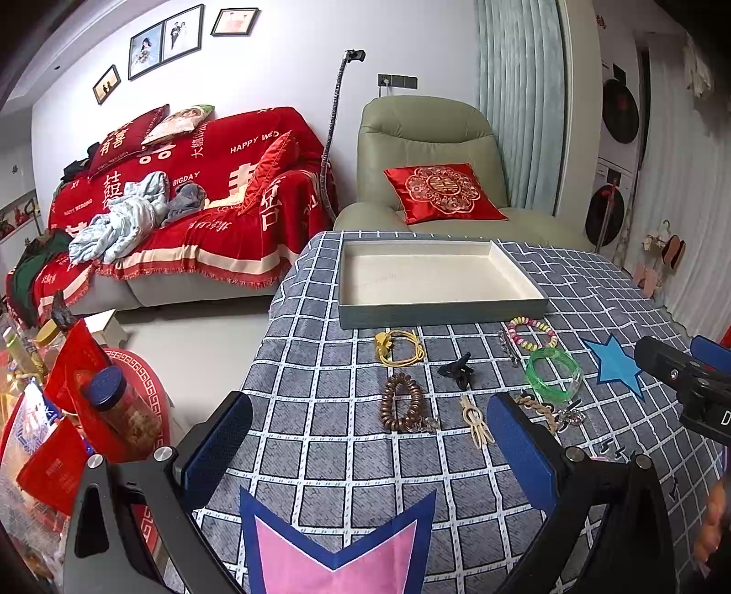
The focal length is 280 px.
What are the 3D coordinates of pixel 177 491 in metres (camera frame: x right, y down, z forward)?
(-0.050, 0.047, 0.050)

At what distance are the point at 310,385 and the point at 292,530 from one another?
0.150m

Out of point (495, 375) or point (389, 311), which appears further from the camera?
point (389, 311)

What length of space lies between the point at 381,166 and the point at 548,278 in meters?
1.017

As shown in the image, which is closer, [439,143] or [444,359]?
[444,359]

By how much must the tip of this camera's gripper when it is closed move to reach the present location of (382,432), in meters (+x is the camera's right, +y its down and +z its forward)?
(0.012, 0.071, 0.103)

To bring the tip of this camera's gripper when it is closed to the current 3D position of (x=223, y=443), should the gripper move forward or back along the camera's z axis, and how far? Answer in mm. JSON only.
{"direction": "back", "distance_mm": 51}

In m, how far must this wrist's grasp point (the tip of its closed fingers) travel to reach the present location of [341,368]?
0.172

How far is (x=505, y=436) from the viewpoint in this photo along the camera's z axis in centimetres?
8.8

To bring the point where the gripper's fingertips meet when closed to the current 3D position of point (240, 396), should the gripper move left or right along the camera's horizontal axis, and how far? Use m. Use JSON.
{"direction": "left", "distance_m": 0.049}

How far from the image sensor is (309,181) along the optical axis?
930 millimetres

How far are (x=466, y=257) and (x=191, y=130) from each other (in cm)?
167.2

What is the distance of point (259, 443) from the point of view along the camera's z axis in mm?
220

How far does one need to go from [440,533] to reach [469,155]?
151.0 cm

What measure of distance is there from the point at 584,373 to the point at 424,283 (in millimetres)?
270

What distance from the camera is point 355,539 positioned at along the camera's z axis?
0.509 feet

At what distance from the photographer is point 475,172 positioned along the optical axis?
1.223 meters

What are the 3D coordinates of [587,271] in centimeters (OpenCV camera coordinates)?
(49.9, -9.4, 49.6)

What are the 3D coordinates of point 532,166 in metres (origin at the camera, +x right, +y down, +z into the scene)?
(0.824, -0.737, 1.110)

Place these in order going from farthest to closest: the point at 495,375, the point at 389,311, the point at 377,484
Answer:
1. the point at 389,311
2. the point at 495,375
3. the point at 377,484

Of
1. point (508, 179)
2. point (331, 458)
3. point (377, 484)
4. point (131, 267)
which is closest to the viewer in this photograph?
point (377, 484)

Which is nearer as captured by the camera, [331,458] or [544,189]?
[331,458]

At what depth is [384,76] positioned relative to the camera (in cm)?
133.9

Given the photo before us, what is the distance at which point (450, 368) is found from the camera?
10.99 inches

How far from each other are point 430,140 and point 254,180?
0.871 meters

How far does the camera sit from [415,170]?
3.637 feet

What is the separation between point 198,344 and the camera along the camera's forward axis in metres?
1.114
